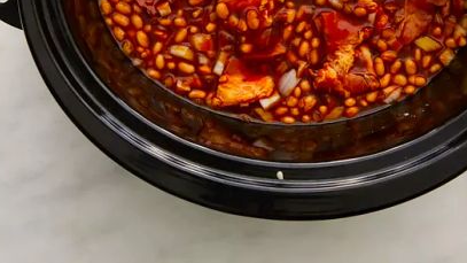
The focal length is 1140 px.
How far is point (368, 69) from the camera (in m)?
0.754
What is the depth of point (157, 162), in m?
0.677
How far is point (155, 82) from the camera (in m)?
0.763
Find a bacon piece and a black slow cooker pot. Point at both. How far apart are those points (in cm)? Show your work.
Bacon piece: pixel (344, 75), depth ~ 75.3 cm
Black slow cooker pot: pixel (296, 149), depth ~ 73.2 cm
Gap across the image ~ 5.7 cm
Depth gap = 75.3 - 73.2 = 2.1 cm
Straight-line distance = sqrt(gap across the image**2 + depth gap**2) = sqrt(5.7**2 + 2.1**2) = 6.1 cm
